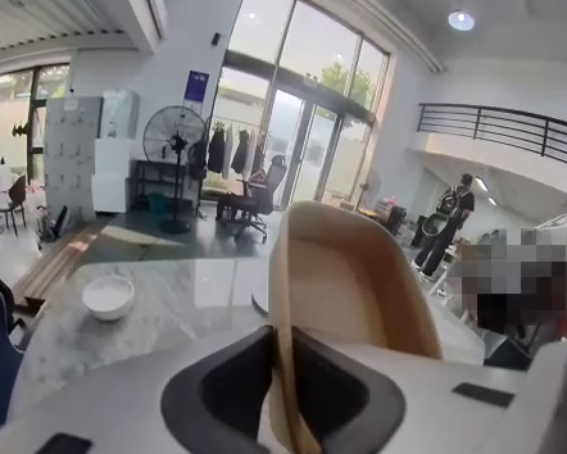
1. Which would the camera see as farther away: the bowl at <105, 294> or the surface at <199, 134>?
The surface at <199, 134>
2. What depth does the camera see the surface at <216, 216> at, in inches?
Approximately 119.2 inches
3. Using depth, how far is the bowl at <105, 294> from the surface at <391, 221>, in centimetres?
Approximately 492.2 centimetres
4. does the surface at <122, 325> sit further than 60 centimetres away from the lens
No
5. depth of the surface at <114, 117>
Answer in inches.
Approximately 73.8 inches
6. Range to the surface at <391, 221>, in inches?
Approximately 167.5 inches
